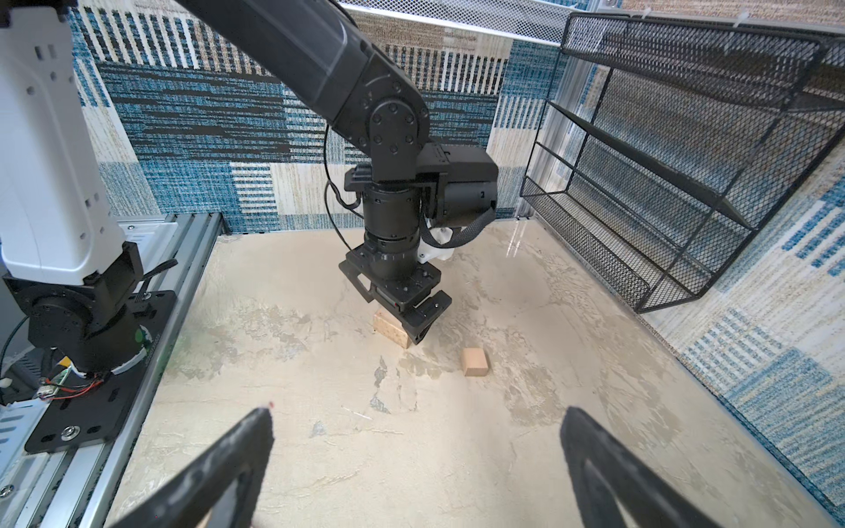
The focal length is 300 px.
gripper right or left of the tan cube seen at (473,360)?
Left
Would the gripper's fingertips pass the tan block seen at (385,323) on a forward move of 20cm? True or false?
False
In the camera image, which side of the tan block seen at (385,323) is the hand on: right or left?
Right
